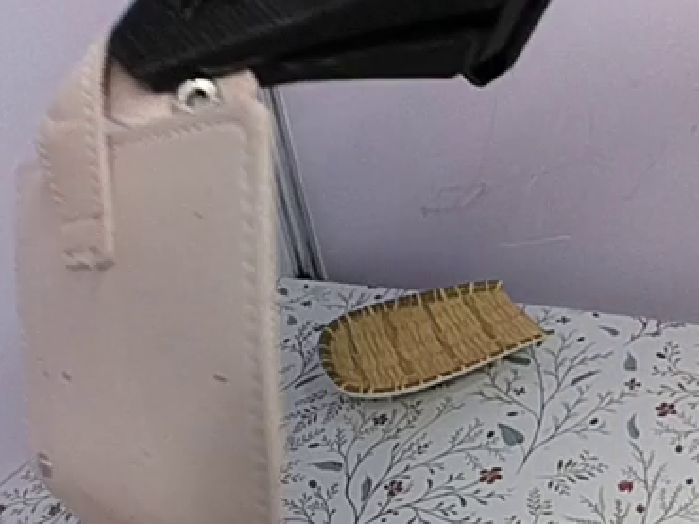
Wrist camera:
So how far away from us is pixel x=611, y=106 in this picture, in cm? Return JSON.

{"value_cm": 60.5}

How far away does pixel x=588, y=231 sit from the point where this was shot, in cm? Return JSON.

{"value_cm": 68.0}

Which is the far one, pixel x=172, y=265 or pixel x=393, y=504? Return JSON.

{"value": "pixel x=393, y=504"}

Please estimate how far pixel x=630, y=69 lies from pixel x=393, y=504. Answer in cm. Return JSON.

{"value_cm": 46.1}

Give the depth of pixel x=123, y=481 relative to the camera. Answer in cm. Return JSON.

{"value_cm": 12.2}

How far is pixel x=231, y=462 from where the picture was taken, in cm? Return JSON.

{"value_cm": 10.5}

